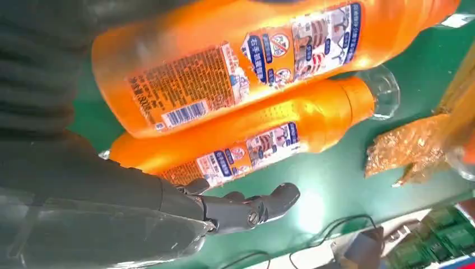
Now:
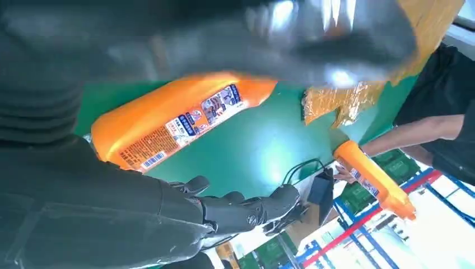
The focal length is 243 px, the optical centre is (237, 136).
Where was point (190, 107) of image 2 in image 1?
[232, 144]
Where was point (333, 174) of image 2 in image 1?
[383, 233]
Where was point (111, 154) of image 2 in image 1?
hidden
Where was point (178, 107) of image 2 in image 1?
[217, 141]
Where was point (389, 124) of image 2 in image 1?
[469, 193]
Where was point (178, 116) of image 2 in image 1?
[215, 151]
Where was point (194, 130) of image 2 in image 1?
[232, 171]
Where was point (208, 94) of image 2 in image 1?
[258, 130]
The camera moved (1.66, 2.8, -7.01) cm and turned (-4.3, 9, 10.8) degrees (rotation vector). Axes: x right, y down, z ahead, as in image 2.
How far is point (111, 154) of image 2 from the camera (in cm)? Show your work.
Same point in image 1: hidden, so can't triangulate
Depth ≈ 26.8 cm
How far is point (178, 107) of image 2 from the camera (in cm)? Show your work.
Same point in image 1: (217, 141)
Lens distortion: small
Without the rotation = (217, 141) rotated by (4.3, -9, -10.8) degrees = (178, 130)
Parallax in y = 130 - 107 = 23 px
Pixels from centre = 130 - 136 = -6 px
Depth = (focal length × move down - pixels from centre × move ahead) / parallax = (243 × 2.8 - (-6) × (-7.01)) / 23 = (680.4 - 42.06) / 23 = 638.34 / 23 = 27.8 cm
